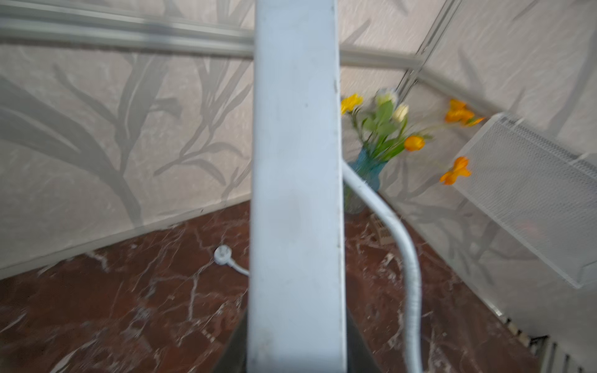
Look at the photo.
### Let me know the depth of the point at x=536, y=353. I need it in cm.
Maybe 55.5 cm.

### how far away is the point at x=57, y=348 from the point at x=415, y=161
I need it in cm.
I'd say 98.1 cm.

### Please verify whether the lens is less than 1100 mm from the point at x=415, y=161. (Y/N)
Y

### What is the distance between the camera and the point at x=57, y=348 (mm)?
Maybe 331 mm.

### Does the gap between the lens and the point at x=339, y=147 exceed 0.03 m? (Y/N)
Y

